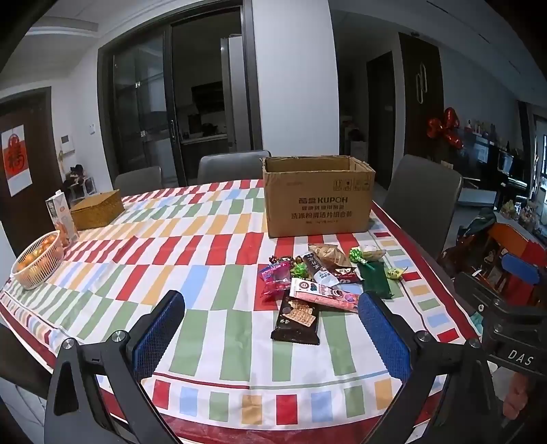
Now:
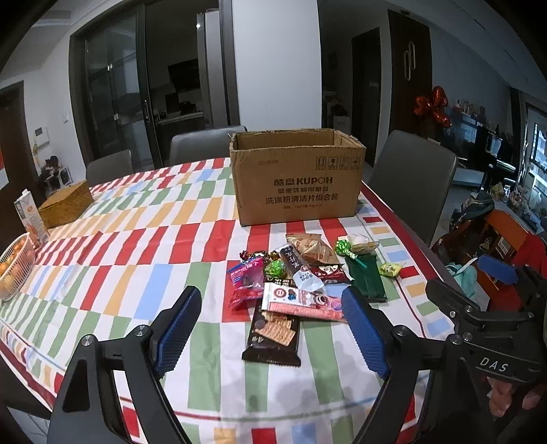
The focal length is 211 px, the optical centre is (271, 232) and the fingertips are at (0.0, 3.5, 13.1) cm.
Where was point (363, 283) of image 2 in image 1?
[372, 283]
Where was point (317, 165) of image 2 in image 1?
[334, 186]
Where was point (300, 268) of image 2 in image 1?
[319, 268]
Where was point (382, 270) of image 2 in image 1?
[388, 274]
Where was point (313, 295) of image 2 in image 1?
[330, 289]
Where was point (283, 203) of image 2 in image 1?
[306, 218]
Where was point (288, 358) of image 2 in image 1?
[309, 337]
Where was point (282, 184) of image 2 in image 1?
[305, 202]
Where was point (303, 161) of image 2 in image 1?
[323, 183]
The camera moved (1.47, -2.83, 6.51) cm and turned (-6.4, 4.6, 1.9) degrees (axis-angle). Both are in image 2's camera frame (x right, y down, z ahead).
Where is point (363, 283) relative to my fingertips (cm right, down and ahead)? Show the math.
Match in image 1: (372, 283)
Lens distortion: large, but it has little effect on this depth
Without the rotation = (372, 283) rotated by (6.4, -4.6, -1.9) degrees = (351, 254)
Disparity in y = 254 - 283 = -29 px
Pixels from centre = 254 - 232 = 22 px
Depth = (focal length × move down - pixels from centre × move ahead) / disparity = (211 × (-2.83) - 22 × 6.51) / (-29) = (-597.13 - 143.22) / (-29) = -740.35 / (-29) = 25.5 cm
Right of the camera ≈ 12.3 cm
Down from the camera ≈ 6.8 cm
Offset = (right, down, depth) - fingertips = (12.3, 6.8, 25.5) - (0.0, 3.5, 13.1) = (12.3, 3.3, 12.4) cm
Between the fingers? no
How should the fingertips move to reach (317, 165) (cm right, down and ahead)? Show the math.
Match in image 1: (334, 186)
Lens distortion: small
Without the rotation = (334, 186) rotated by (6.4, -4.6, -1.9) degrees = (316, 160)
Disparity in y = 160 - 165 = -5 px, too small to triangulate
Depth by eye ≈ 33.1 cm
Right of the camera ≈ 7.7 cm
Down from the camera ≈ -11.1 cm
Offset = (right, down, depth) - fingertips = (7.7, -11.1, 33.1) - (0.0, 3.5, 13.1) = (7.7, -14.6, 20.0) cm
Between the fingers? no
